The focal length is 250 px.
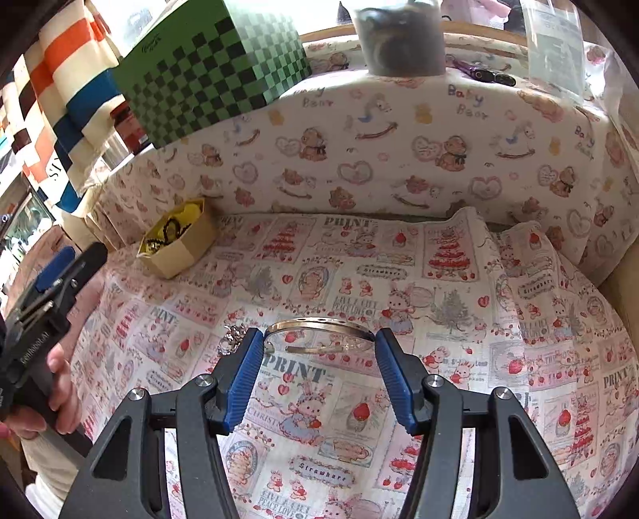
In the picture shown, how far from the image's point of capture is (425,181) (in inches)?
8.36

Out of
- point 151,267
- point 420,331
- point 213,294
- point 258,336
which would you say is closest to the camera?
point 258,336

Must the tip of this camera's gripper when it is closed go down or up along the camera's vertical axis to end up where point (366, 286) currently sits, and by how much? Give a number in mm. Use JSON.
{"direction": "up", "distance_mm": 22}

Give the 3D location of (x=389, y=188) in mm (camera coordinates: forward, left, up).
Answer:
(234, -71, 83)

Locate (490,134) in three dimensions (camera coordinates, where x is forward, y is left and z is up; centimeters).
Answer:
(14.7, -14.5, 11.5)

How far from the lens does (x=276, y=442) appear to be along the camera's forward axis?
0.455 ft

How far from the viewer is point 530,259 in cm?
16.6

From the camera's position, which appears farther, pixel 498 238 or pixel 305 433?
pixel 498 238

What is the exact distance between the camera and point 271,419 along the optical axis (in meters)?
0.151

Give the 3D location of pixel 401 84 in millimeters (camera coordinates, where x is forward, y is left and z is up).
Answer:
(145, -65, 146)

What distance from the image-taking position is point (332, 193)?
263mm

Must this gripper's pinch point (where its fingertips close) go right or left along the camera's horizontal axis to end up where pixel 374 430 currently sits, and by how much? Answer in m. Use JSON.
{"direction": "right", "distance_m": 0.035}

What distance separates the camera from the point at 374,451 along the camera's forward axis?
0.123 meters

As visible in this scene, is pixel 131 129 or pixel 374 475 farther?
pixel 131 129

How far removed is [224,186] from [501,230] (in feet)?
1.119

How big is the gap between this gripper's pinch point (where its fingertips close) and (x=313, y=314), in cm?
7.1

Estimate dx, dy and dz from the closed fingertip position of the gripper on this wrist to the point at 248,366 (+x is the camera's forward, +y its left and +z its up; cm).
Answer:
(-3.6, 3.1, -0.4)

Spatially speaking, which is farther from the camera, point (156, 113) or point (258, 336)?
point (156, 113)

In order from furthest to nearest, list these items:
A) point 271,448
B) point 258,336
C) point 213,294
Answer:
1. point 213,294
2. point 271,448
3. point 258,336

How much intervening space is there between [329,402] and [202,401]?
4.36 inches

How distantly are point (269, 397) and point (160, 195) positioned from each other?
14.77 inches

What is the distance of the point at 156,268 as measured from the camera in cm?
26.8

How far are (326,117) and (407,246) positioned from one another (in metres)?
0.143

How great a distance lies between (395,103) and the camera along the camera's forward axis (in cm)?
15.9

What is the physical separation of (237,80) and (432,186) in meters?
0.204

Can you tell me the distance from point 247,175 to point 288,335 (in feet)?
0.639

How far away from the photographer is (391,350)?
0.096 m
